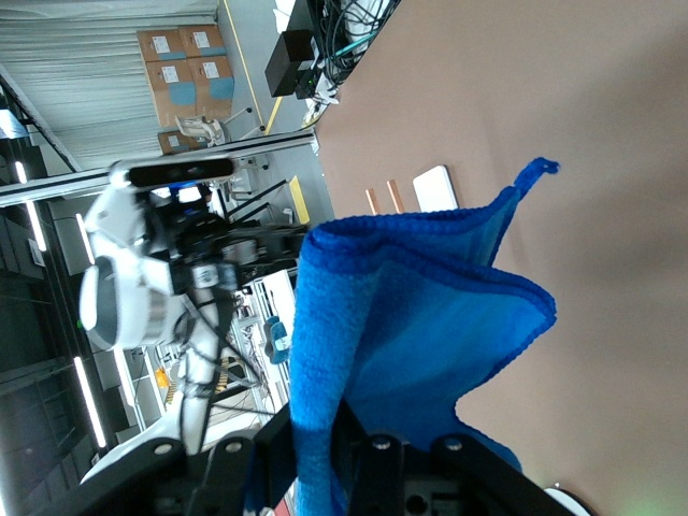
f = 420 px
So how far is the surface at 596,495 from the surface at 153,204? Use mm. About 760mm.
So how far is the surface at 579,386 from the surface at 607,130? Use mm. About 375mm.
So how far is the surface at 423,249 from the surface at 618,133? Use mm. About 497mm.
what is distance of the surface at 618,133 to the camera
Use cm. The surface at 618,133 sits about 48.3cm away.
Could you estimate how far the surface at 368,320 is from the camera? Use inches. Approximately 4.7in.
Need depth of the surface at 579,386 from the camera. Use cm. Roughly 62.7cm from the viewpoint.
